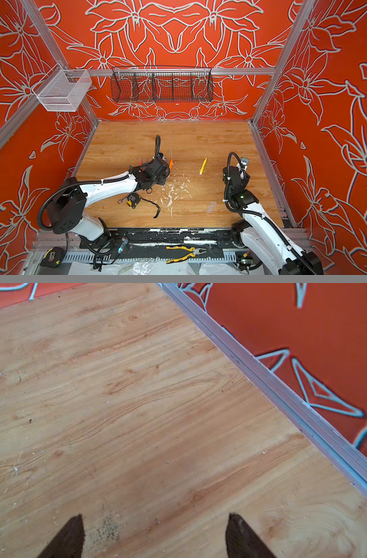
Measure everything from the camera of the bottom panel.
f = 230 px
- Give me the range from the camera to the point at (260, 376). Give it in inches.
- Roughly 15.4 inches.
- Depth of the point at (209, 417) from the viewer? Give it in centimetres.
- Close to 28.9 centimetres.
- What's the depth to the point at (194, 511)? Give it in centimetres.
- It's roughly 23.3 centimetres from the lens.
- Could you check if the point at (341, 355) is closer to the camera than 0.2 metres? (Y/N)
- N
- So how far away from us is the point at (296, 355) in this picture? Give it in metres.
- It's about 0.349 metres away.
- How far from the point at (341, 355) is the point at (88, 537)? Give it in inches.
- approx 13.5 inches
